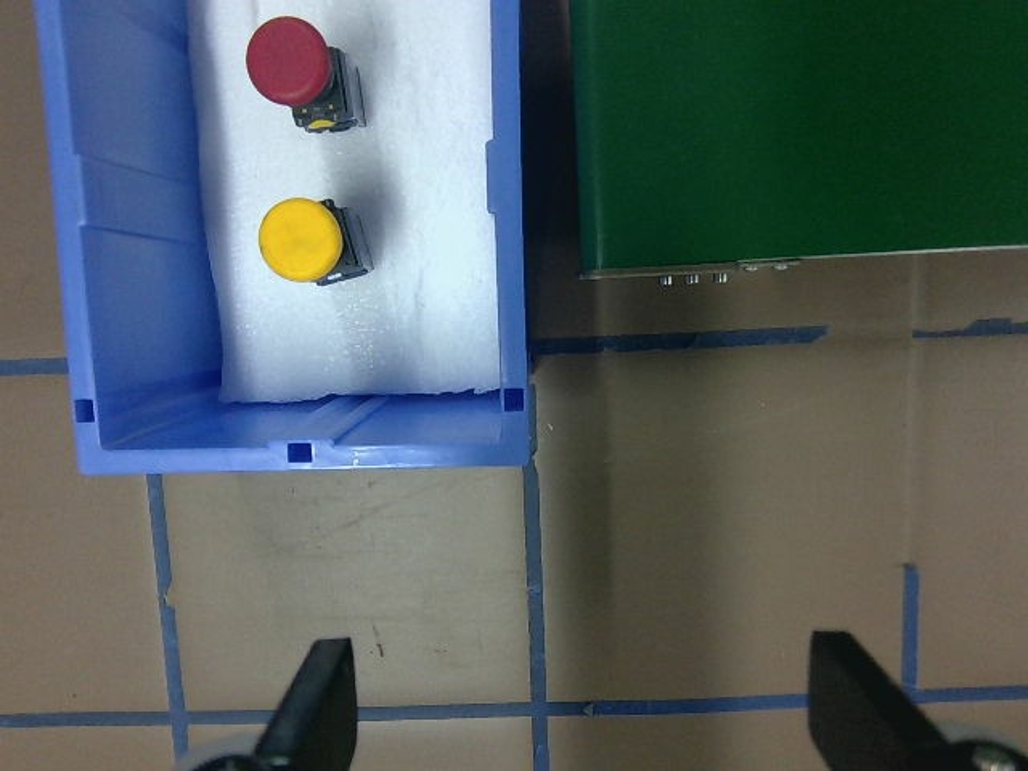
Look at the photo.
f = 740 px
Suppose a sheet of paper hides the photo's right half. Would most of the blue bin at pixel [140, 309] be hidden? no
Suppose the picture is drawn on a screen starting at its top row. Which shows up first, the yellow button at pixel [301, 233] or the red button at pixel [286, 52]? the red button
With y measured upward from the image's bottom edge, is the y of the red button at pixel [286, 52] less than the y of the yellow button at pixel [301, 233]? no
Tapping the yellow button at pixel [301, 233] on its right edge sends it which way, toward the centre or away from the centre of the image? away from the centre
